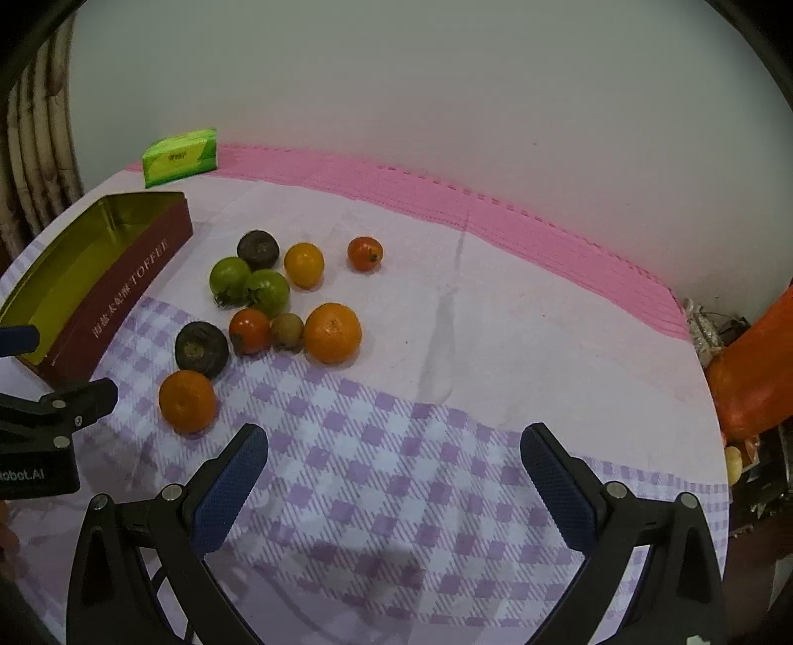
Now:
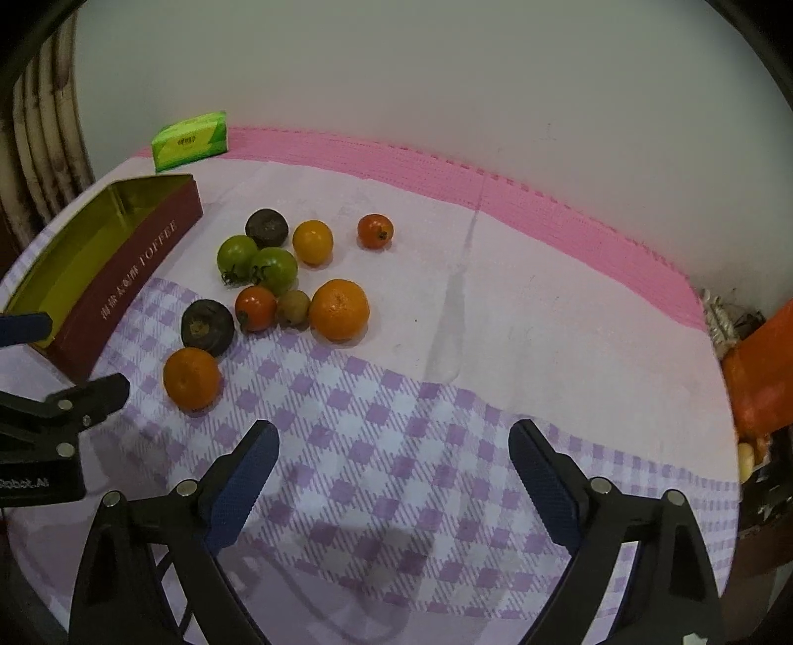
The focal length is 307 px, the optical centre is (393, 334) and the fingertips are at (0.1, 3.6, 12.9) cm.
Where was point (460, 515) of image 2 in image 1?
[457, 530]
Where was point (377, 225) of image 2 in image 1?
[367, 248]
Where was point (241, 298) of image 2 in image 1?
[235, 321]
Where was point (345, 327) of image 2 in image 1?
[338, 350]
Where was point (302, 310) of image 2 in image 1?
[295, 333]
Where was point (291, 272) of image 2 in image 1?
[284, 294]
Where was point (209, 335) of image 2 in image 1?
[205, 358]
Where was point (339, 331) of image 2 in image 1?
[332, 353]
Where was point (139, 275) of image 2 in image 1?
[130, 294]
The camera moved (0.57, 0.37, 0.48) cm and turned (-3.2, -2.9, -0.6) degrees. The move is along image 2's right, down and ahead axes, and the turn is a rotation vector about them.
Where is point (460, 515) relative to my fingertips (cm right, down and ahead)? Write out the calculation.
In image 1: (457, 530)
Lens distortion: too large to triangulate
Depth by eye ≈ 16.0 cm
Right of the camera ≈ 4.1 cm
Down from the camera ≈ 11.1 cm
From the fingertips = (right, down, depth) − fingertips = (4.1, 11.1, 16.0) − (0.1, 3.6, 12.9) = (4.0, 7.5, 3.1) cm
Between the fingers? no
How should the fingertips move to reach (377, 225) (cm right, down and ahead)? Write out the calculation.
In image 1: (367, 248)
Lens distortion: small
With the camera's turn undone = (367, 248) rotated by (3.2, 2.9, 0.6) degrees = (383, 229)
Shift in x = 383 − 377 = 6 px, too small to triangulate
Depth by eye ≈ 26.0 cm
Right of the camera ≈ -1.5 cm
Down from the camera ≈ -9.6 cm
From the fingertips = (right, down, depth) − fingertips = (-1.5, -9.6, 26.0) − (0.1, 3.6, 12.9) = (-1.6, -13.2, 13.1) cm
Between the fingers? no
